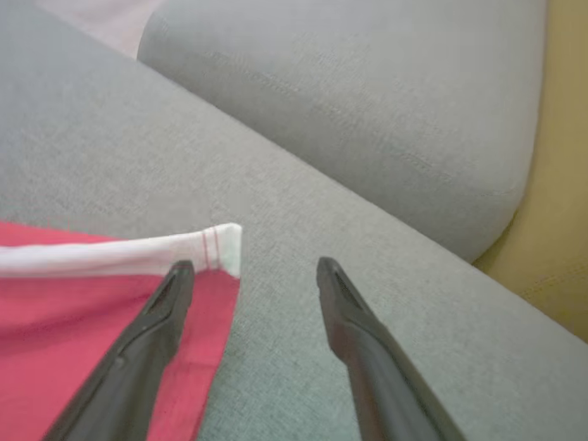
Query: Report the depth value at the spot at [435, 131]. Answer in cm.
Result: around 40.8 cm
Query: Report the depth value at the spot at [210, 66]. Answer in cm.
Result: around 41.5 cm
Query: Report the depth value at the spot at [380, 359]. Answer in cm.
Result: around 7.1 cm
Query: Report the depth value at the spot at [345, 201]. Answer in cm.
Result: around 28.0 cm
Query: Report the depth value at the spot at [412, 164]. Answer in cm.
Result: around 38.7 cm
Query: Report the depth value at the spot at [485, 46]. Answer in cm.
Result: around 57.7 cm
